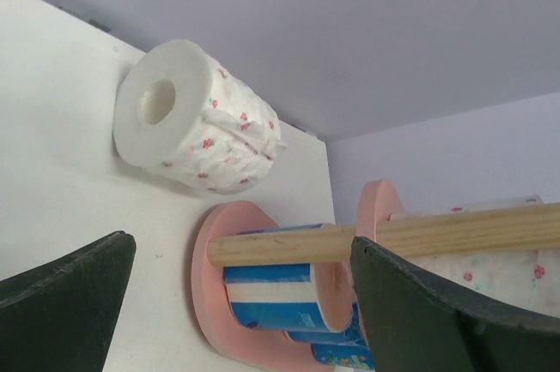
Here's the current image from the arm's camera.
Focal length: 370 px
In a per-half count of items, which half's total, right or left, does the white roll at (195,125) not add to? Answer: right
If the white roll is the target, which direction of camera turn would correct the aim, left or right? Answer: left
